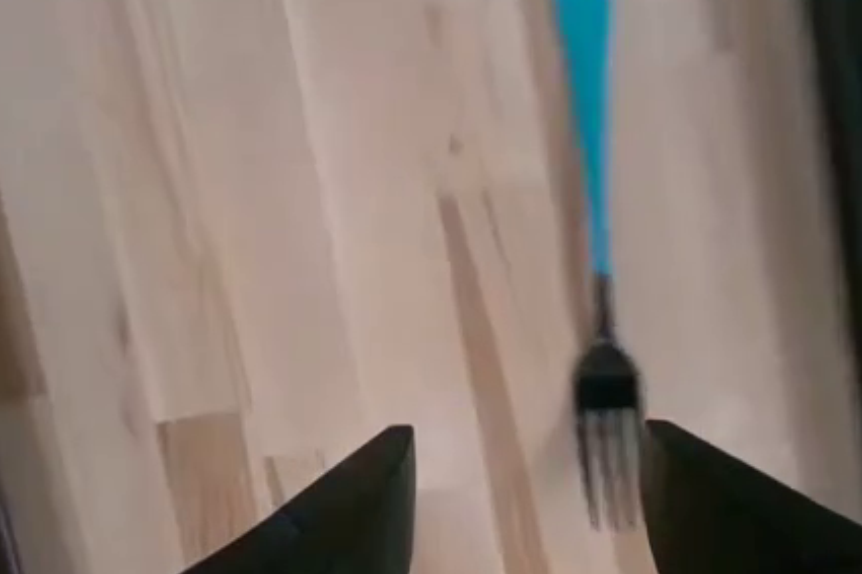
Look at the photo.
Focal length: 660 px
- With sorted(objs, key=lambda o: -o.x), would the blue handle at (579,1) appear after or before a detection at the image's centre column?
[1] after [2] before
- [2]
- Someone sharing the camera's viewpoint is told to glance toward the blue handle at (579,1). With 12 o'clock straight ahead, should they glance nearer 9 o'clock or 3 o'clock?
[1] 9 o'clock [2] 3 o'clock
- [2]
